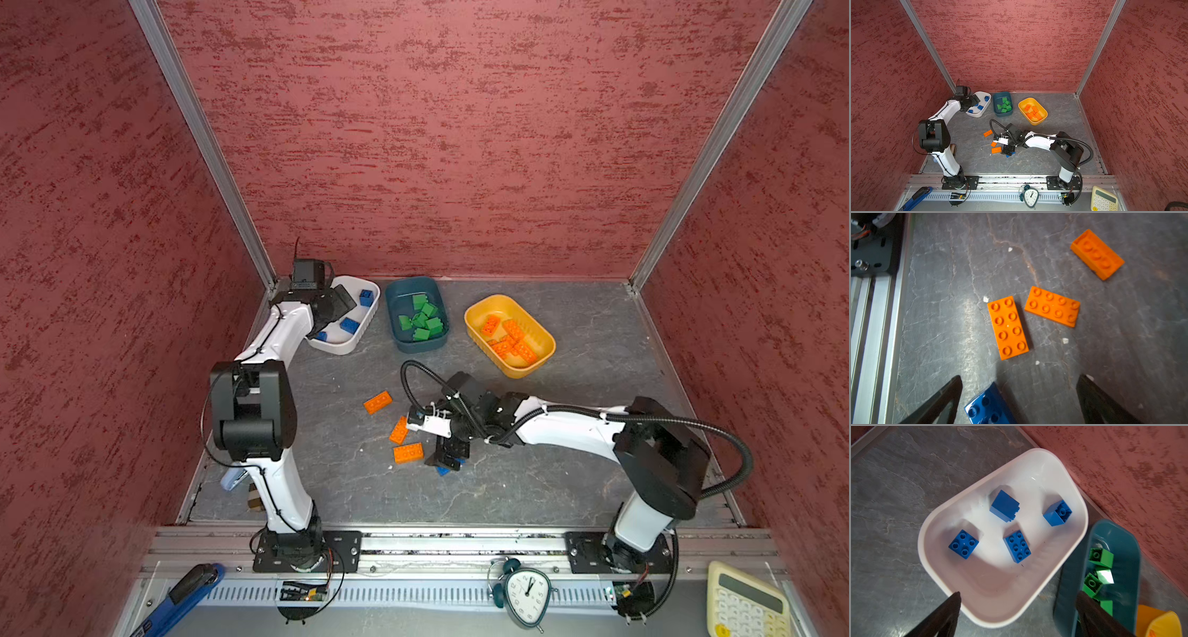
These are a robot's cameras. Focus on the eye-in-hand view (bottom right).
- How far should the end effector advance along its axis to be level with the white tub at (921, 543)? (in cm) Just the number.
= 4.8
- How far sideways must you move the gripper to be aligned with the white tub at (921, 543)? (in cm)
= 10.2 to the left
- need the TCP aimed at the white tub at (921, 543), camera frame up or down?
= up
